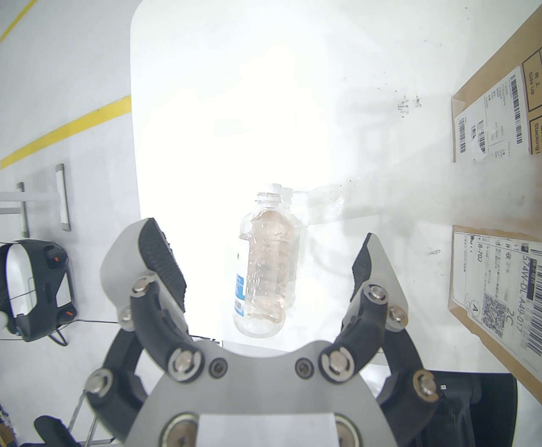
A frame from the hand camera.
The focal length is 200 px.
* **the white table at (254, 84) depth (millimetres):** 268
* **deeper object, the spot at pixel (188, 150) vs the spot at pixel (74, 349):** spot at pixel (74, 349)
* **the spot at pixel (273, 233) distance from viewpoint (millimetres):** 279
* **the spot at pixel (107, 412) camera distance (millimetres):** 59
* **distance camera to the spot at pixel (332, 218) (millimetres):** 253
* **the spot at pixel (355, 29) or the spot at pixel (460, 381) farther away:** spot at pixel (460, 381)
* **the spot at pixel (460, 381) ↔ the white table at (254, 84) distance (millimetres):** 888
